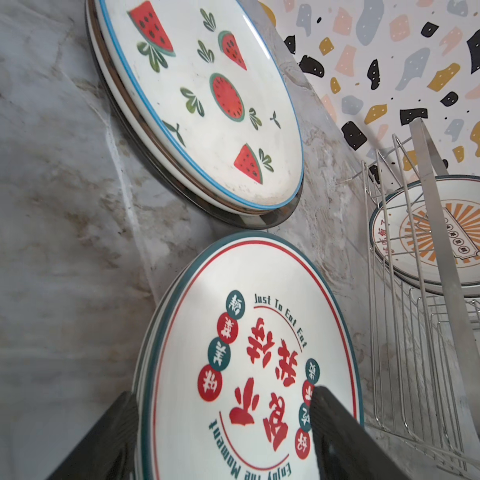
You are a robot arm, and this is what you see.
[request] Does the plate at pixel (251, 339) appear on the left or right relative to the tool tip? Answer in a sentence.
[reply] Pretty sure it's right.
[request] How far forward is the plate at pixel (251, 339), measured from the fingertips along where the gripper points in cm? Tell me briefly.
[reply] 7.0 cm or so.
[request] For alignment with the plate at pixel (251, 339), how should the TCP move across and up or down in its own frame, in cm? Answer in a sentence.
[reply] You'd move 1.8 cm right and 4.0 cm down.
